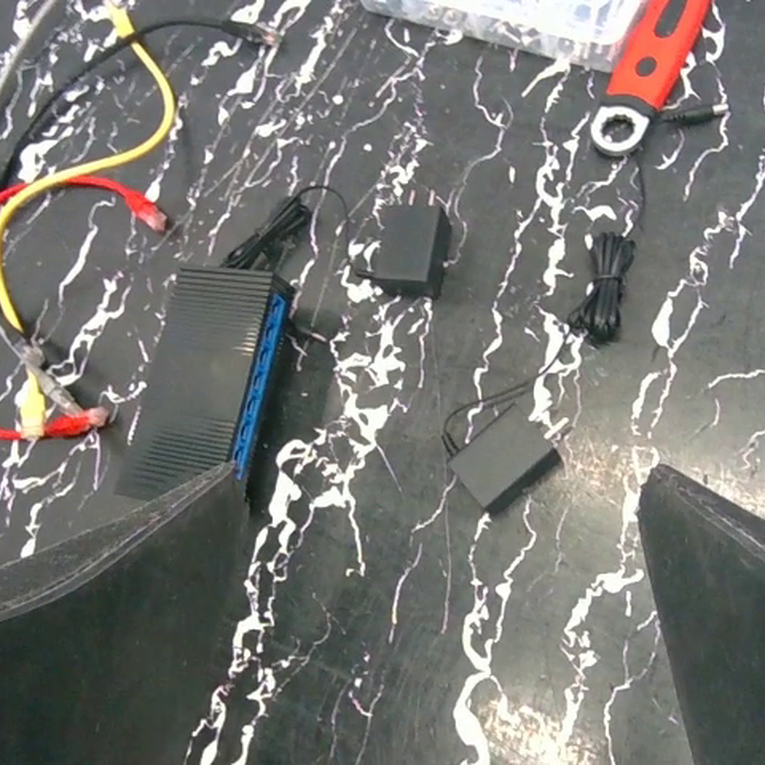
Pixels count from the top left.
Measured from the fingertips, the plug @ (506,458) is 21.0 centimetres away.
